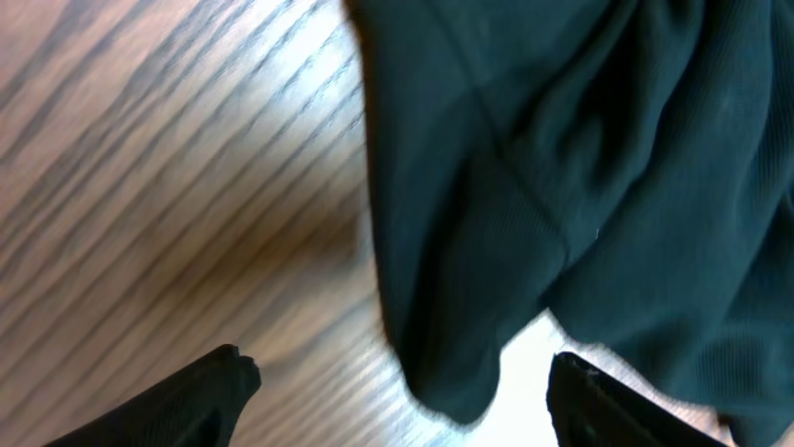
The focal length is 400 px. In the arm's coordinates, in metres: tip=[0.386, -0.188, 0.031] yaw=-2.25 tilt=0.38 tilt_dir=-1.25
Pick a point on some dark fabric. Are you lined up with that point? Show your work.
Dark fabric: at (579, 119)
Spot straight below the gripper: (370, 310)
Error right in the picture ≈ 0.051 m
Error up in the picture ≈ 0.059 m
Picture right, in the arm's axes = (cos(yaw), sin(yaw)) = (cos(-2.25), sin(-2.25)) = (-0.628, -0.778)
Picture up, in the arm's axes = (-sin(yaw), cos(yaw)) = (0.778, -0.628)
Move = error right · picture right + error up · picture up = 0.051 · (-0.628, -0.778) + 0.059 · (0.778, -0.628) = (0.014, -0.077) m
Target = tip + move = (0.386, -0.188) + (0.014, -0.077) = (0.400, -0.265) m
Length of the move = √(0.014² + (-0.077)²) = 0.078 m
Lined up (within 0.02 m)? 0.078 ≥ 0.02, so no
